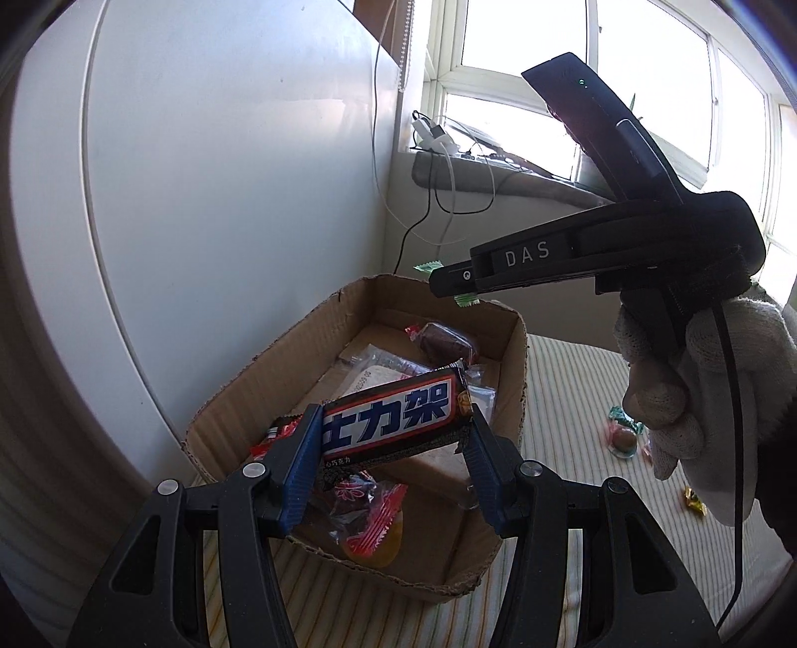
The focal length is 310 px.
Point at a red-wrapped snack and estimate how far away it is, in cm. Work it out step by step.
Pixel: (444, 345)
Endpoints: (415, 343), (476, 343)
Size in the image = 476 - 415 = 61 px
Physical size: about 5.7 cm
Distance from the camera = focal length * physical size / size in the image = 310 * 5.7 / 61 = 29.0 cm
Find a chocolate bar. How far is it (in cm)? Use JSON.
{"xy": [399, 419], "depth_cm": 10.6}
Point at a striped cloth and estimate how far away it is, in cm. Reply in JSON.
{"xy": [574, 381], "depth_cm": 29.7}
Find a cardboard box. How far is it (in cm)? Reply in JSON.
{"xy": [449, 545], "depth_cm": 15.2}
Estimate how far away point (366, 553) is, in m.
0.118
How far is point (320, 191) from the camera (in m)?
0.310
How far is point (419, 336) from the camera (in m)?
0.282
